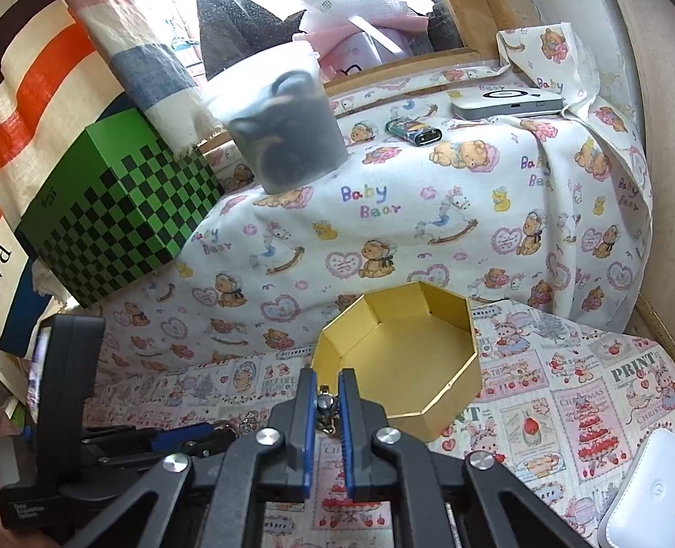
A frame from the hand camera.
**Question:** If I'm looking through this camera, how far away is the spot at pixel (209, 84)?
**Answer:** 168 mm.

**Question:** If I'm looking through this camera, how far away is the spot at pixel (295, 516)?
**Answer:** 154 mm.

**Question:** If I'm looking through this camera, how far away is the spot at pixel (74, 387)?
**Answer:** 89 mm.

**Question:** If I'm looking through this camera, how far away is the spot at pixel (576, 405)?
**Answer:** 149 mm.

**Question:** If I'm looking through this camera, how far away is the spot at pixel (262, 237)?
**Answer:** 227 mm.

**Question:** If I'm looking through this camera, how far away is the spot at pixel (264, 411)?
**Answer:** 240 mm.

**Question:** Camera distance of the spot at pixel (298, 111)?
**Answer:** 190 mm.

**Question:** Work out how far the spot at pixel (295, 516) is from the spot at pixel (576, 405).
**Answer:** 212 mm.

